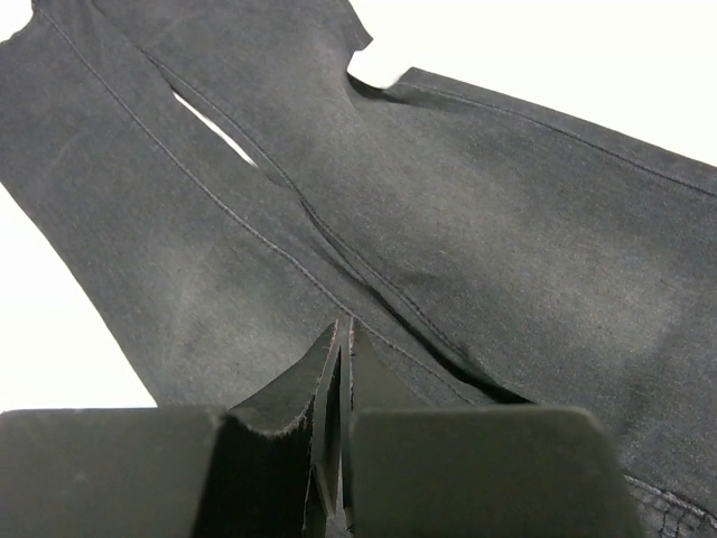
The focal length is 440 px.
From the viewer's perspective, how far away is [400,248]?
281mm

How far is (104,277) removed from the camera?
1.082 feet

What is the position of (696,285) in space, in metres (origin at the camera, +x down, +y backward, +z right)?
(0.007, -0.236, 0.181)

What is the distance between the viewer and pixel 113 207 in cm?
35.1

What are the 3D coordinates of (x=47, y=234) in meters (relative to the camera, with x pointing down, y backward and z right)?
(-0.031, -0.362, -0.259)

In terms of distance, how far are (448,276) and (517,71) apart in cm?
16.3

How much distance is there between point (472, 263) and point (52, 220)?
341 millimetres

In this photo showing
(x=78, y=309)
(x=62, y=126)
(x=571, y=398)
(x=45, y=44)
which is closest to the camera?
(x=571, y=398)

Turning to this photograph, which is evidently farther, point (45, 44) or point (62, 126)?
point (45, 44)

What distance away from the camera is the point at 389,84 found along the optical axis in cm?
33.5

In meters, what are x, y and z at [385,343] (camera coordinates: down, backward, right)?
(0.042, -0.264, 0.015)

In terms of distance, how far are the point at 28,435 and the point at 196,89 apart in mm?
402

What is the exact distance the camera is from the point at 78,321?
0.328 m

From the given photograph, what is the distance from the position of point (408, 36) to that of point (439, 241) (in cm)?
18.2

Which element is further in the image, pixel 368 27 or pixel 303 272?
pixel 368 27

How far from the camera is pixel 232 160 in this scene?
1.102 ft

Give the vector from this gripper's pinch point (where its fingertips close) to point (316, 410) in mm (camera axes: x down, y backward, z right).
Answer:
(5, 71, -3)

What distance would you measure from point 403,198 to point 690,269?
168 mm

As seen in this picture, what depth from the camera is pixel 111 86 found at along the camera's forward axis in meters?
0.405

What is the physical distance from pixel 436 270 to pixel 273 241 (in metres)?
0.110

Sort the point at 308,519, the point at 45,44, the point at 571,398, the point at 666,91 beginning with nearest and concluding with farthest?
the point at 308,519 → the point at 571,398 → the point at 666,91 → the point at 45,44

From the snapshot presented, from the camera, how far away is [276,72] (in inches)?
14.27

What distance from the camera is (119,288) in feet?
1.059

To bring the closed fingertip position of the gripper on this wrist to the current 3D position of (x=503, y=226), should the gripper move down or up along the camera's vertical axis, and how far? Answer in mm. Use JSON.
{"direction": "up", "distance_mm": 47}

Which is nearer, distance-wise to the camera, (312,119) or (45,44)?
(312,119)

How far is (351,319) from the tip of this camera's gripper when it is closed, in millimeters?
119

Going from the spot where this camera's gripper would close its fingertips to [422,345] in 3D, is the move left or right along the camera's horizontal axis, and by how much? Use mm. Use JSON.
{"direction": "right", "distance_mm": 42}
